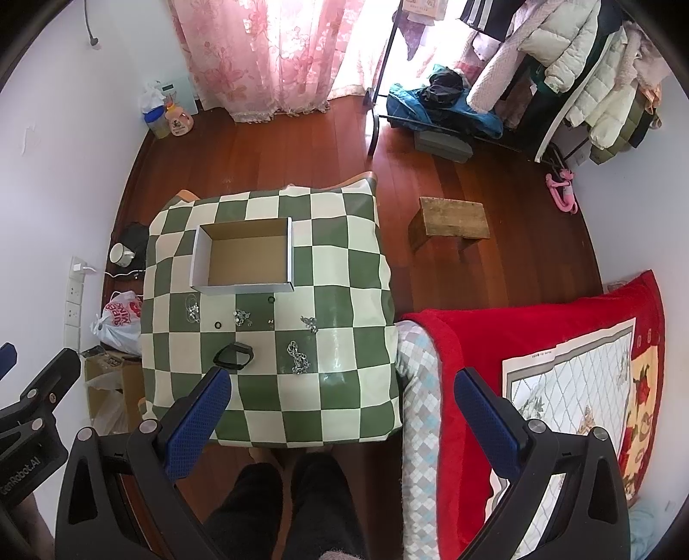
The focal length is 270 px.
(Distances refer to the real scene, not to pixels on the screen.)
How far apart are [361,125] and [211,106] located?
0.90 metres

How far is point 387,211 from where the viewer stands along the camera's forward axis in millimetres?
1093

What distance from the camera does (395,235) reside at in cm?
107.0

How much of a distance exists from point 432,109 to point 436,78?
19.1 centimetres

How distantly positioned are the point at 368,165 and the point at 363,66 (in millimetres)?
639

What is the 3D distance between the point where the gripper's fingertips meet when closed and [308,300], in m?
0.36

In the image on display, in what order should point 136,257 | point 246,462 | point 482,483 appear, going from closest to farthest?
point 482,483
point 246,462
point 136,257

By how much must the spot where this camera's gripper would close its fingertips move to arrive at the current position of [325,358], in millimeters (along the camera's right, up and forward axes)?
(-32, -81, 341)

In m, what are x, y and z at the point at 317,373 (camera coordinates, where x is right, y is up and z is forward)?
(-0.045, -0.145, 0.463)

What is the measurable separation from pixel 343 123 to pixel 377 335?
118.3 centimetres

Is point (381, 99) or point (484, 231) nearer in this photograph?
point (484, 231)

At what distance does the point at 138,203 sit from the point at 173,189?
22.0 cm

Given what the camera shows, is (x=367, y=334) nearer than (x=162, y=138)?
Yes

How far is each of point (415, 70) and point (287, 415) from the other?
172.6cm

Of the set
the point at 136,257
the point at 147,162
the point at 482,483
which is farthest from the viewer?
the point at 147,162

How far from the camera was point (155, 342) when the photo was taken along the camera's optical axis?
466mm

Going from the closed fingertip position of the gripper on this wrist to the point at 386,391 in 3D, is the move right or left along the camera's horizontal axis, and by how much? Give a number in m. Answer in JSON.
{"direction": "right", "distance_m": 0.086}

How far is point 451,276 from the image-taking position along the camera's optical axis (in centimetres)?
105.4

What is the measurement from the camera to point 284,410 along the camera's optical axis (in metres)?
0.46

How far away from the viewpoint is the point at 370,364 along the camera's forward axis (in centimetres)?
49.8

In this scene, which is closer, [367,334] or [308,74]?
[367,334]

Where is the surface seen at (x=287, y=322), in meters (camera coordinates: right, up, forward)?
(-0.099, -0.054, 0.476)

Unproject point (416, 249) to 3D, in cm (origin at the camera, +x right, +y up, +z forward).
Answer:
(29.9, 17.4, 103.6)

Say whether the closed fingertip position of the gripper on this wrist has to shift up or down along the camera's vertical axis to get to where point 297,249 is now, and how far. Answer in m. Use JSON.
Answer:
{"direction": "up", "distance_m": 0.121}

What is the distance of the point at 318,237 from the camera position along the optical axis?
52.1 centimetres

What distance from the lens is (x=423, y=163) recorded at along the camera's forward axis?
1178 millimetres

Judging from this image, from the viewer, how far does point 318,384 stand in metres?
0.46
